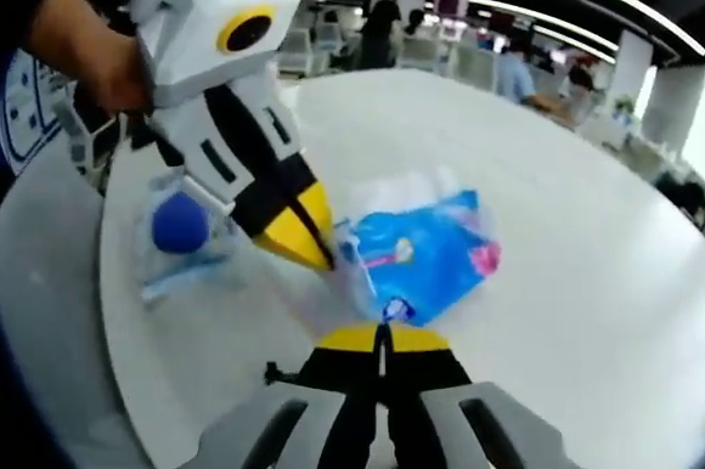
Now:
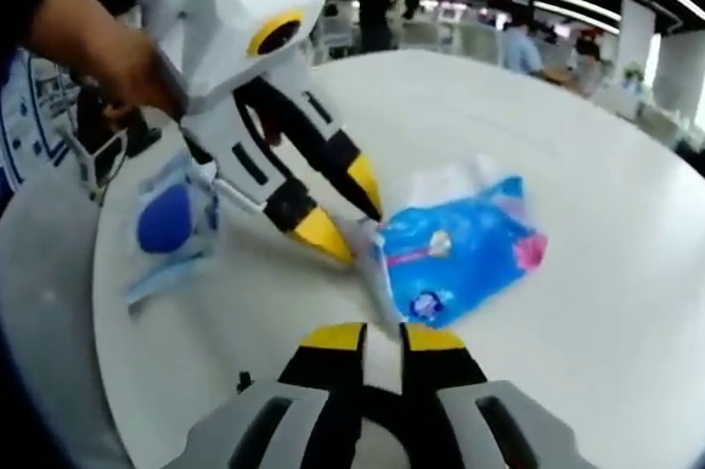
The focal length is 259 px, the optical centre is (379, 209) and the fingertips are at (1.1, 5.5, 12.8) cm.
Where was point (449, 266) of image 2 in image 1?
[412, 272]
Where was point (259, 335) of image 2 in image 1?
[271, 337]
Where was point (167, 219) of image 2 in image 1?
[183, 221]
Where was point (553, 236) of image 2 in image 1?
[507, 247]
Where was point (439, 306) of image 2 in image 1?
[411, 312]
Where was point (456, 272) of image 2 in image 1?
[419, 278]
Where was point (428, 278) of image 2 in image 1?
[396, 283]
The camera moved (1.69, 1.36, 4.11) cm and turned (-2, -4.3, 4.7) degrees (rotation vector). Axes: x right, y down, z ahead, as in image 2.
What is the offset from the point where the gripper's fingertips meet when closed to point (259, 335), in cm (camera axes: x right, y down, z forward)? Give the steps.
Match in image 1: (271, 337)
Lens distortion: too large to triangulate
Depth ≈ 13.6 cm
Right of the camera ≈ -7.6 cm
Down from the camera ≈ 8.0 cm
Offset = (right, down, depth) − fingertips = (-7.6, 8.0, 13.6) − (1.1, 5.5, 12.8) = (-8.7, 2.5, 0.8) cm
If I closed now, would that point be between the fingertips? no
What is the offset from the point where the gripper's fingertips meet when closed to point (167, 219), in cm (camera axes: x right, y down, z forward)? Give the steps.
Match in image 1: (183, 221)
Lens distortion: too large to triangulate
Depth ≈ 19.9 cm
Right of the camera ≈ -21.9 cm
Down from the camera ≈ 1.0 cm
Offset = (right, down, depth) − fingertips = (-21.9, 1.0, 19.9) − (1.1, 5.5, 12.8) = (-23.0, -4.5, 7.1) cm
If I closed now, would that point be between the fingertips? no
